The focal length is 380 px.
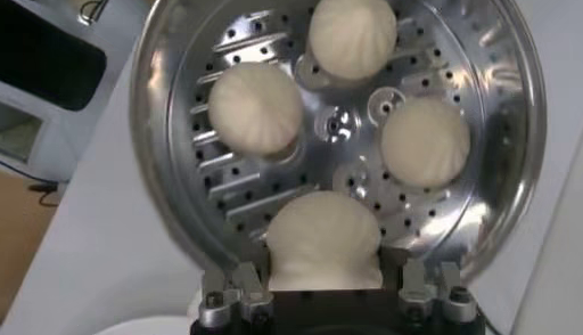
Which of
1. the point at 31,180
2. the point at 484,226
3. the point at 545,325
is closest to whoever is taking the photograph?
the point at 484,226

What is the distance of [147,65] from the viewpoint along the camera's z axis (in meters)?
0.263

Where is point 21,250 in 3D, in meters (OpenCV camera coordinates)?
(-0.817, 0.250, 1.193)

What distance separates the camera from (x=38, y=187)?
3.404ft

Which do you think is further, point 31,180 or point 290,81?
point 31,180

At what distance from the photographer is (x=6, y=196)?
1.201m

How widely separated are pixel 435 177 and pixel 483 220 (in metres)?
0.048

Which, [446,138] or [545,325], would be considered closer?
[446,138]

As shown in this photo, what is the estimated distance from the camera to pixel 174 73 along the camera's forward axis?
31.4 centimetres

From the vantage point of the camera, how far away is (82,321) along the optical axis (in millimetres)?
453

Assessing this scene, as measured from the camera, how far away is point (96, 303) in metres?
0.456

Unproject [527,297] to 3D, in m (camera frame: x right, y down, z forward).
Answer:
(0.316, 0.174, 0.477)

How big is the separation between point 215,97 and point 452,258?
0.217 m

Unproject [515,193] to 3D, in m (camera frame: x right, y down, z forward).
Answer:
(0.158, 0.018, 0.254)

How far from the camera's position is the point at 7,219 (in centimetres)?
119.8

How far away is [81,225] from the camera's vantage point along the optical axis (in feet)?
1.515

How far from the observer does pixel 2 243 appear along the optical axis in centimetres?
119.4

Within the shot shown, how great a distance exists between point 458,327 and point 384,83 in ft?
0.778

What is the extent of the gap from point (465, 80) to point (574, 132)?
292 mm

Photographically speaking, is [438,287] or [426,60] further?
[426,60]

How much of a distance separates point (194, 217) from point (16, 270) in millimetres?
1197

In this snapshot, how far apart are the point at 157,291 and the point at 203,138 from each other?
0.234 metres

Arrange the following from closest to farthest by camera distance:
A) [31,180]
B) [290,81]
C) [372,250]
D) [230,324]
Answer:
[230,324] < [372,250] < [290,81] < [31,180]
